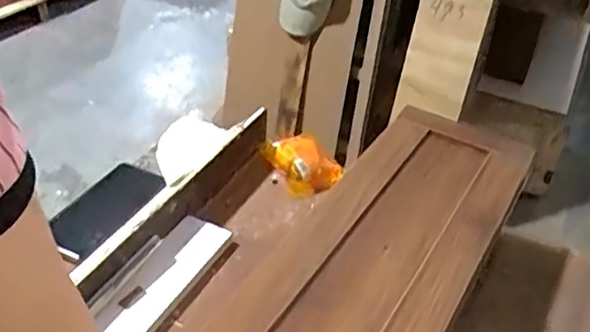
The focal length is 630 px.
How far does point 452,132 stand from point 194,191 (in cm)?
33.4

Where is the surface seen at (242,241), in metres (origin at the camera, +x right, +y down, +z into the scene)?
(-0.062, 0.090, 0.746)

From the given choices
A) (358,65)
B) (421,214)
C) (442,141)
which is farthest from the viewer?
(358,65)

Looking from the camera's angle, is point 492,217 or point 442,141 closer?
point 492,217

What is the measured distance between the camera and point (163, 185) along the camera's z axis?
798 millimetres

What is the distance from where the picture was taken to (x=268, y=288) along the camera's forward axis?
0.662 m

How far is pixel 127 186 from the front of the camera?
826 mm

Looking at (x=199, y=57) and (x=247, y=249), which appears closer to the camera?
(x=247, y=249)

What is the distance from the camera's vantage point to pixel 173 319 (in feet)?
2.121

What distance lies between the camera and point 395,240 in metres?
0.646

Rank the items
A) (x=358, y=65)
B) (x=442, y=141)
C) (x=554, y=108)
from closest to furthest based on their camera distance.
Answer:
(x=442, y=141) → (x=358, y=65) → (x=554, y=108)

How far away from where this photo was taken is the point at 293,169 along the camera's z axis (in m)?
0.819

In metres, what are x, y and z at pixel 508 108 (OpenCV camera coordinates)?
(0.738, -0.200, 2.156)

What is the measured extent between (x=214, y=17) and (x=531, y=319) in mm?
2355

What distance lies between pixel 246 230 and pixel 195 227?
65 mm

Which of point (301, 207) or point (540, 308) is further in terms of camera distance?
point (301, 207)

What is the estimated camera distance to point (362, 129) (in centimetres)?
177.4

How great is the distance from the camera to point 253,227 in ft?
2.517

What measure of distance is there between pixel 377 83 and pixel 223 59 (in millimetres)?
1185

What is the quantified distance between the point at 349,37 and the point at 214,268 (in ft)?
3.456

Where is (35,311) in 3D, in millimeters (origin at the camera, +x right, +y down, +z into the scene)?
(-130, 73, 315)

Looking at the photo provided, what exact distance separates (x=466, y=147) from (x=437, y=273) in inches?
7.89

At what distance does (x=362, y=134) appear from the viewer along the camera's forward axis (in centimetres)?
178.7
